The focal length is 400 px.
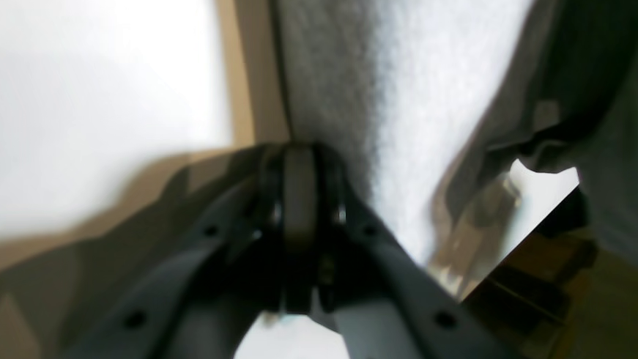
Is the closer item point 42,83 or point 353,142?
point 42,83

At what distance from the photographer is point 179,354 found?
0.204 ft

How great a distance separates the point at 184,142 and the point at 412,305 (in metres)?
0.064

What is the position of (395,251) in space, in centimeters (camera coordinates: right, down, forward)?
(1.5, 1.5, 8.1)

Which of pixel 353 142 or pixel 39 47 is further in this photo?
pixel 353 142

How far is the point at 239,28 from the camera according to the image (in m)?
0.096

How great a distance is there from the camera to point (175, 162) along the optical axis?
3.78 inches

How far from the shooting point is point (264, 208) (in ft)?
0.303

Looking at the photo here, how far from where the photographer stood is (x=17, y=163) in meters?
0.074

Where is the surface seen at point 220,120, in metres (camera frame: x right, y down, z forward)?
(-0.025, -0.015, 0.100)

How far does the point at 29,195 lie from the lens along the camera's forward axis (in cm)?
7.7

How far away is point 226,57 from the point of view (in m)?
0.096

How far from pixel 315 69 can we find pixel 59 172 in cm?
6.4

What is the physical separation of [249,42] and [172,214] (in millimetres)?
48

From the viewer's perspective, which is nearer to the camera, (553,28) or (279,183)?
(279,183)

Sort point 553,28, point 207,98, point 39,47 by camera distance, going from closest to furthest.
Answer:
point 39,47
point 207,98
point 553,28

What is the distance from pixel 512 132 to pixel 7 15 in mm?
173

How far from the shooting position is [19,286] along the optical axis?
0.268 feet

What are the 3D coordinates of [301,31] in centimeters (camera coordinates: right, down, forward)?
(-0.5, -3.6, 9.9)

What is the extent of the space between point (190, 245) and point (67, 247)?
0.103 ft

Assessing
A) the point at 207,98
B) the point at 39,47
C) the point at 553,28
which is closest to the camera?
the point at 39,47

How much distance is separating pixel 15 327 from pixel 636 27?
0.765 feet

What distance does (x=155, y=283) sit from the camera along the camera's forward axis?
0.069 metres
